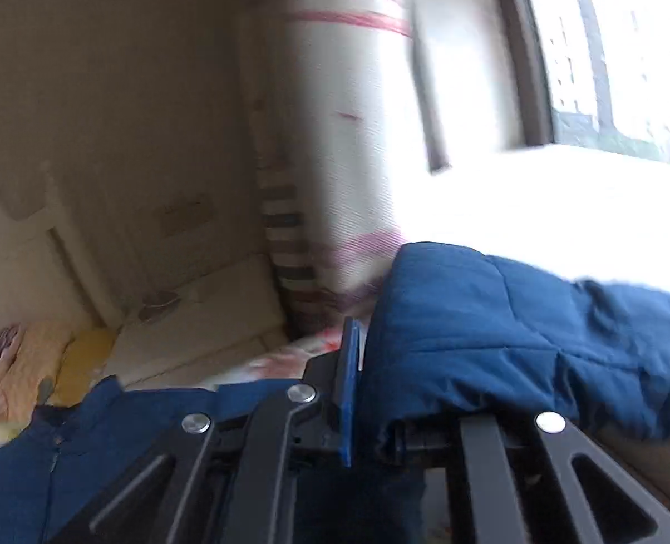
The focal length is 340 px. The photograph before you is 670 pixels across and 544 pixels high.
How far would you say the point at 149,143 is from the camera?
0.826 metres

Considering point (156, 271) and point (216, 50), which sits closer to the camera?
point (216, 50)

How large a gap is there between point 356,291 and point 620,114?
1.817ft

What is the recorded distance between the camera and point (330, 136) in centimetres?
30.1

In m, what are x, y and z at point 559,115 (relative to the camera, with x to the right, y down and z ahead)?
(0.439, -0.305, 0.521)

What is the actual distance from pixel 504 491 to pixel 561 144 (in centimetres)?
71.9

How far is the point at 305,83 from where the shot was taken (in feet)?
0.916

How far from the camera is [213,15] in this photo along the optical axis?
0.723m

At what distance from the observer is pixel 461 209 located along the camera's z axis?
379 millimetres

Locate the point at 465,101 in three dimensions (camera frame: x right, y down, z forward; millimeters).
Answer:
(229, -304, 529)

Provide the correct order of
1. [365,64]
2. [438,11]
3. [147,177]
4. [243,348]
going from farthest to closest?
1. [147,177]
2. [243,348]
3. [438,11]
4. [365,64]

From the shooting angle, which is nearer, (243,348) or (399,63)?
(399,63)

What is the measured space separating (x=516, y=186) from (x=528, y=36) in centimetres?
36.7

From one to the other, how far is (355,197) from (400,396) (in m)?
0.276

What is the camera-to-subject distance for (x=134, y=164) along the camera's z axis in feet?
2.729

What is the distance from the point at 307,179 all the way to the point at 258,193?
0.703m

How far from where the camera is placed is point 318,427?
0.077 meters

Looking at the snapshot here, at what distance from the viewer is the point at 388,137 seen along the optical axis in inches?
12.13

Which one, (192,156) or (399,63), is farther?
(192,156)

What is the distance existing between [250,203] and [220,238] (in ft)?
0.453

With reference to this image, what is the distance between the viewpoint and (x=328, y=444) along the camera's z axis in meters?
0.071

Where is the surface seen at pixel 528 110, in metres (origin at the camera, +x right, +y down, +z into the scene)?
(0.383, -0.319, 0.553)

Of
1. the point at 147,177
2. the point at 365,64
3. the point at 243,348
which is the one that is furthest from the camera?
the point at 147,177
